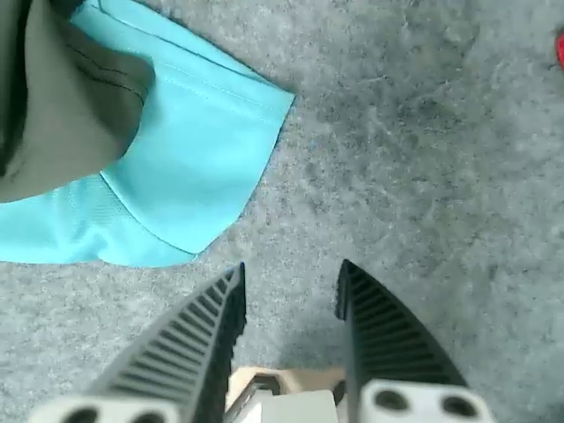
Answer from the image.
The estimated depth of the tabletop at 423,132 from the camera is 0.21 meters.
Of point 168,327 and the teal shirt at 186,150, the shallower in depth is point 168,327.
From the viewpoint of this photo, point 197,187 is 0.20 meters away.
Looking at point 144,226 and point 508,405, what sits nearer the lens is point 144,226.
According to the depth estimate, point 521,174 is 0.22 meters from the camera.
